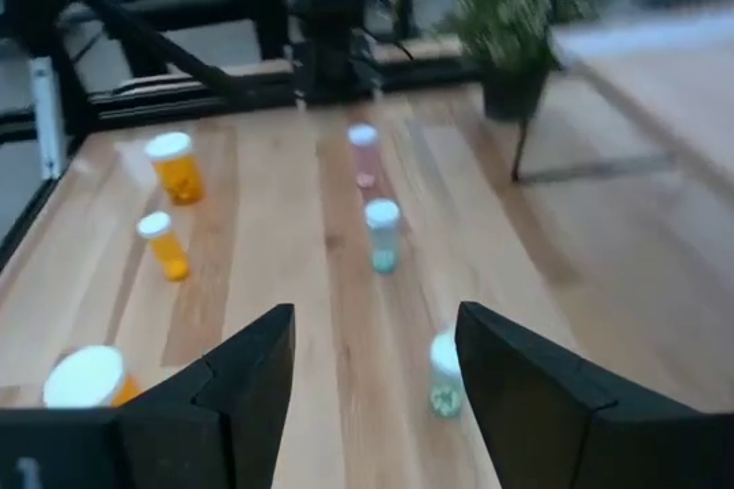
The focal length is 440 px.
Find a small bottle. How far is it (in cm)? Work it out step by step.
Location: (154, 228)
Edges: (149, 214), (181, 279)
Apparent size = √((181 − 149)² + (279 − 214)²) = 72 px
Real size ≈ 6.4 cm
Depth = focal length × real size ÷ apparent size = 440 × 6.4 ÷ 72 = 39.1 cm
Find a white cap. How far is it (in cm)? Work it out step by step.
Location: (83, 385)
Edges: (48, 378), (126, 374)
Apparent size = √((126 − 48)² + (378 − 374)²) = 78 px
Real size ≈ 4.5 cm
Depth = focal length × real size ÷ apparent size = 440 × 4.5 ÷ 78 = 25.4 cm
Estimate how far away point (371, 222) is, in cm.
34.6
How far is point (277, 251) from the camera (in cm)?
41.1
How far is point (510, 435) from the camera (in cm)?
7.9
